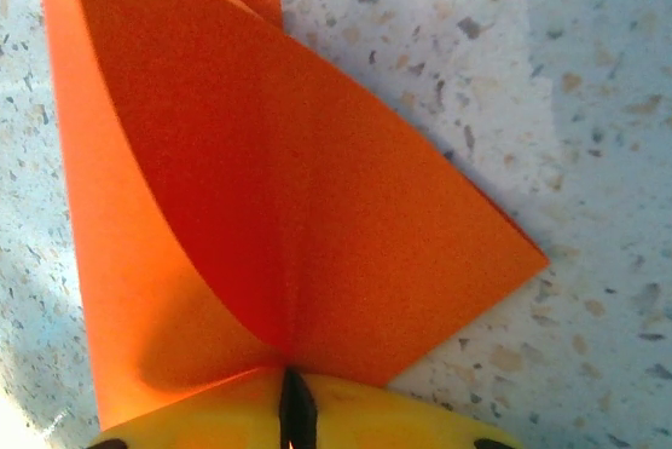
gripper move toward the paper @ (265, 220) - left by 6 mm, up by 37 mm, forward by 1 mm
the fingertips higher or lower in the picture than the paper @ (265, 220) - lower
